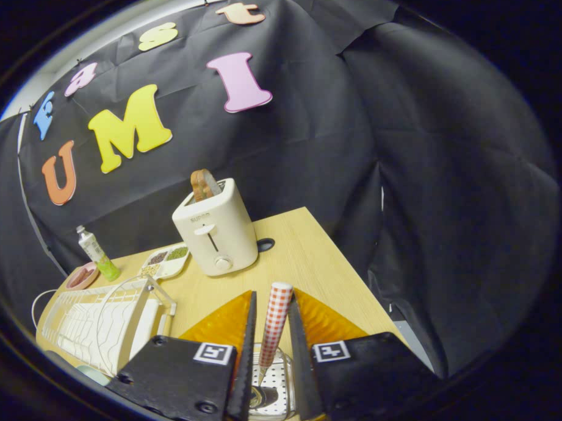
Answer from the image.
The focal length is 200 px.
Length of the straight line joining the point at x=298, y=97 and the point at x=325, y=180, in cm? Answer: about 38.0 centimeters
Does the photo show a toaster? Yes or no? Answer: yes
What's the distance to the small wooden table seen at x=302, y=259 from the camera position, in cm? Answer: about 37.1 centimeters
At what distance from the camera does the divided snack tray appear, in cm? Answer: about 45.4 centimeters
